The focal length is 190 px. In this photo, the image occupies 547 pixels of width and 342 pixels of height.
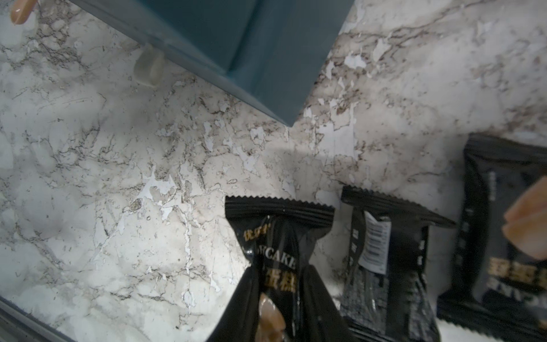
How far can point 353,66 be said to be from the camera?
120mm

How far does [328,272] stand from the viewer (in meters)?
0.124

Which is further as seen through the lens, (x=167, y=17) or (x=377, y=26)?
(x=377, y=26)

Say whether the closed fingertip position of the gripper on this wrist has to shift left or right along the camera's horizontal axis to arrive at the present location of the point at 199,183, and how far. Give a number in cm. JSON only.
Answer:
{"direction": "left", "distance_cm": 6.3}

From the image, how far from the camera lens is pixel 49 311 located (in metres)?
0.230

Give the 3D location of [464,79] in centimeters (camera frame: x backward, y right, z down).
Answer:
(-10.2, 10.1, -4.5)

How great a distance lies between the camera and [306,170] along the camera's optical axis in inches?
5.09

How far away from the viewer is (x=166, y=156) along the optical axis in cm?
17.0

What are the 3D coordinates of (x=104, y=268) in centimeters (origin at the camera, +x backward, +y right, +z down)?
(-19.7, -17.7, 9.5)

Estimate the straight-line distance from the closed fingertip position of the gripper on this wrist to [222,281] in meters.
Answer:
0.077

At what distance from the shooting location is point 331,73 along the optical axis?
0.407ft

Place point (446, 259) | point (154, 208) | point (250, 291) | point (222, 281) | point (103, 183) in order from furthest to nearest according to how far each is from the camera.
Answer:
point (103, 183) → point (154, 208) → point (222, 281) → point (446, 259) → point (250, 291)

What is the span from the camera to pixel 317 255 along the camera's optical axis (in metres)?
0.127

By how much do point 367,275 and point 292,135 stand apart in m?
0.088

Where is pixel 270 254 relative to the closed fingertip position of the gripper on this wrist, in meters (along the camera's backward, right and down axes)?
(0.013, -0.002, -0.017)

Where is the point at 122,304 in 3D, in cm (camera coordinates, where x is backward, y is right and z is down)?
(-18.8, -15.1, 12.4)

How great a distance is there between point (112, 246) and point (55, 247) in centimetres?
10.2

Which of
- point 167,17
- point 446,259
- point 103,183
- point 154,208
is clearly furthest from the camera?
point 103,183

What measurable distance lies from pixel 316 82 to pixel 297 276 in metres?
0.108

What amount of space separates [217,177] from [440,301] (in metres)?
0.152

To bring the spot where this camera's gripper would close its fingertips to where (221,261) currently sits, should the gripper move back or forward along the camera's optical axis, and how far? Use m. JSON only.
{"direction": "forward", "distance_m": 0.056}

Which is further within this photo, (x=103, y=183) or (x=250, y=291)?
(x=103, y=183)

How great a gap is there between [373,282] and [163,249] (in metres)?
0.167

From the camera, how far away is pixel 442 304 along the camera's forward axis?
0.096 m

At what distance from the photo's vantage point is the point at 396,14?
4.41 inches

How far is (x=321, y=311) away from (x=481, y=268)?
82 mm

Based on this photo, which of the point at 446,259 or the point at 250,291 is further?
the point at 446,259
